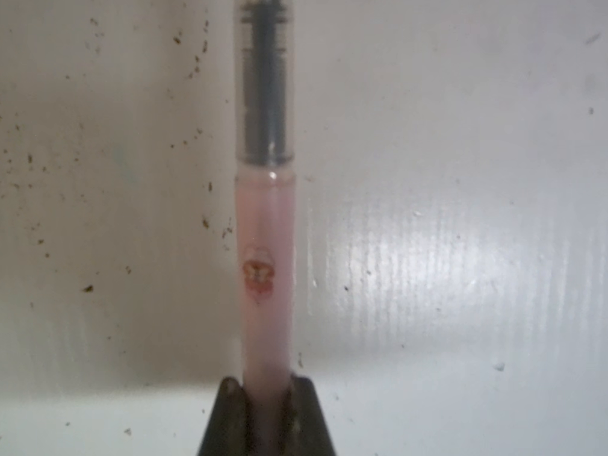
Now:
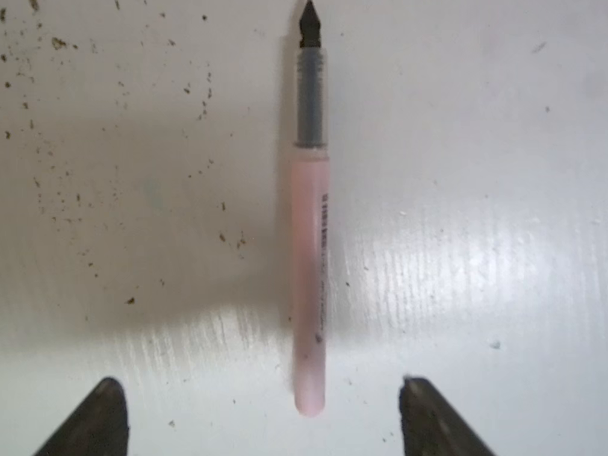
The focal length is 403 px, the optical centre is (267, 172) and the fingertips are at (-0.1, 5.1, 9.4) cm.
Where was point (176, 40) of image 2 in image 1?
out of view
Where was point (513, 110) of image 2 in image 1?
[553, 108]
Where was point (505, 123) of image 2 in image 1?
[542, 122]
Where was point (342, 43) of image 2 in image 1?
[369, 3]
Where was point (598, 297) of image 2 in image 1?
out of view
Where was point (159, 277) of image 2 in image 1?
[124, 263]
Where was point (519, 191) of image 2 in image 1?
[547, 200]
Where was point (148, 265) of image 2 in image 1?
[113, 248]
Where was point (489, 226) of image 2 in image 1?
[510, 237]
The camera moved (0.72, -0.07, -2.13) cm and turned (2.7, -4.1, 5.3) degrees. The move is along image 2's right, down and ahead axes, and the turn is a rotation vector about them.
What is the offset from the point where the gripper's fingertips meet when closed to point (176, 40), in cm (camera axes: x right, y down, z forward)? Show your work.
In image 1: out of view, so can't triangulate
Estimated depth: about 12.5 cm
Right of the camera: about -2.8 cm
Down from the camera: about -3.8 cm
Offset = (right, down, depth) - fingertips = (-2.8, -3.8, 12.5) - (-0.1, 5.1, 9.4) = (-2.7, -8.9, 3.1) cm
Between the fingers? no
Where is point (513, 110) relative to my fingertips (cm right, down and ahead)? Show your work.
In image 1: (553, 108)
Lens distortion: small
Without the rotation = (553, 108) rotated by (-2.7, 4.1, -5.3) degrees = (589, 96)
Disparity in x = 589 - 513 = 76 px
Pixels from centre = 589 - 267 = 322 px
Depth = (focal length * move right - pixels from centre * move ahead) / disparity = (403 * 0.72 - 322 * (-2.13)) / 76 = (290.16 - (-685.86)) / 76 = 976.02 / 76 = 12.8 cm
Right of the camera: about 7.8 cm
Down from the camera: about -1.8 cm
Offset = (right, down, depth) - fingertips = (7.8, -1.8, 12.8) - (-0.1, 5.1, 9.4) = (7.9, -6.9, 3.4) cm
Between the fingers? no
